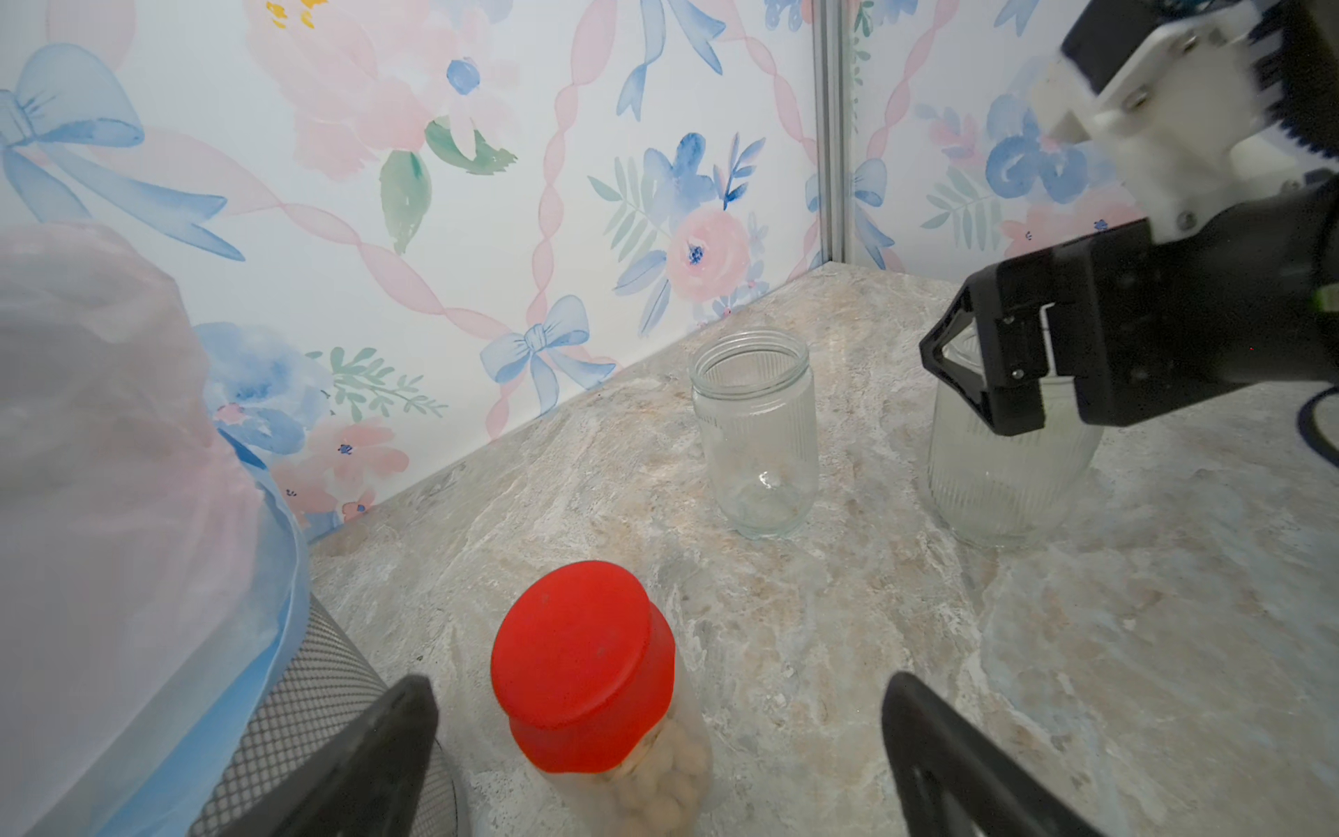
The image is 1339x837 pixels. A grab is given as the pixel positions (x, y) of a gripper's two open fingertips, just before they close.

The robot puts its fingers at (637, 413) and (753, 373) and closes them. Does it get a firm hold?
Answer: No

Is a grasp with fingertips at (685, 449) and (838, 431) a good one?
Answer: No

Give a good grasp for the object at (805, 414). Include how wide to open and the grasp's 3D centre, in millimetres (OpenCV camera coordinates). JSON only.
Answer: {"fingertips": [[687, 407], [821, 384]], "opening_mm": 90, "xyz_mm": [62, -19, 317]}

